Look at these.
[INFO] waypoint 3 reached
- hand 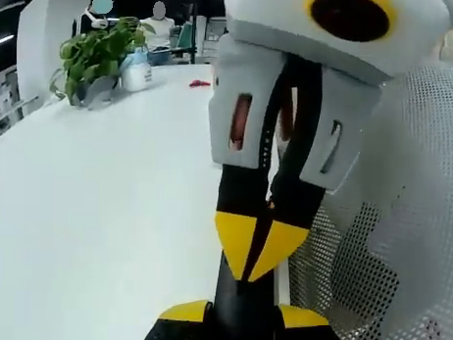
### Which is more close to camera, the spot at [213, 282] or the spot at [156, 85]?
The spot at [213, 282]

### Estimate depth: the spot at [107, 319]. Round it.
4 inches

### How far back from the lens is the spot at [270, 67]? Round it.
4 inches

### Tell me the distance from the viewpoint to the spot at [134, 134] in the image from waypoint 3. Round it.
13 inches

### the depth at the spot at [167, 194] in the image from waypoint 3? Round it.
8 inches

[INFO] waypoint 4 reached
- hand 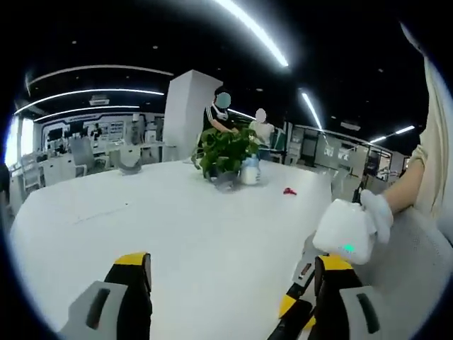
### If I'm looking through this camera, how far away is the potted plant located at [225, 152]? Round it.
29 inches

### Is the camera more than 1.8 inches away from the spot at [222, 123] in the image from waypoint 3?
Yep

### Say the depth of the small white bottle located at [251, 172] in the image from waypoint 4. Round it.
29 inches

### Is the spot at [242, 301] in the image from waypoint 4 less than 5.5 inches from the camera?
Nope

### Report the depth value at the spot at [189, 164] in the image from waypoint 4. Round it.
44 inches

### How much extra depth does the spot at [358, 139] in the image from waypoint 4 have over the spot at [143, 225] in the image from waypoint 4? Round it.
126 inches

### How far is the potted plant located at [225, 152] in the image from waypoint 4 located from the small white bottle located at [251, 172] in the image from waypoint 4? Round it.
6 inches

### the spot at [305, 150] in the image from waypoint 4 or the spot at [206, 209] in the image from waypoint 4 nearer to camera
The spot at [206, 209] in the image from waypoint 4

